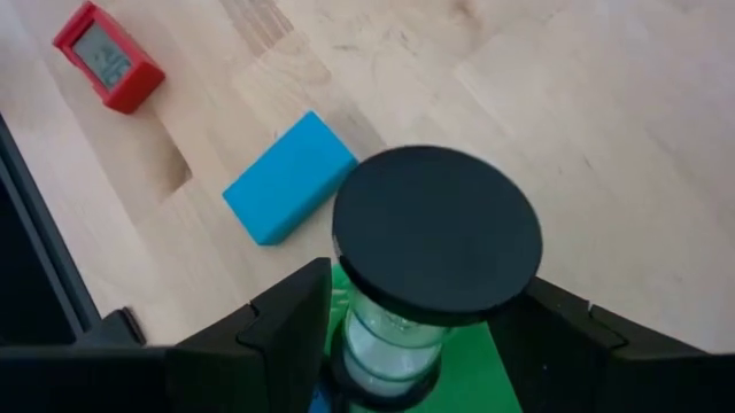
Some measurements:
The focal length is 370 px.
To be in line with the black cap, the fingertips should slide 0.003 meters to the right.
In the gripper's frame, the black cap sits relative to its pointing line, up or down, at 0.025 meters up.
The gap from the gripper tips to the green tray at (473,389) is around 0.094 meters.
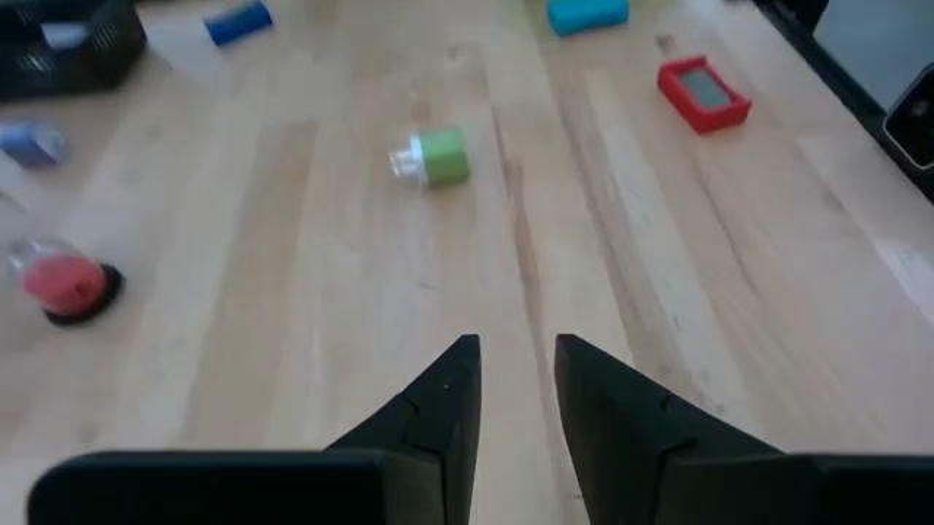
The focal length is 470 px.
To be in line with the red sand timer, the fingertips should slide 0.244 meters to the left.
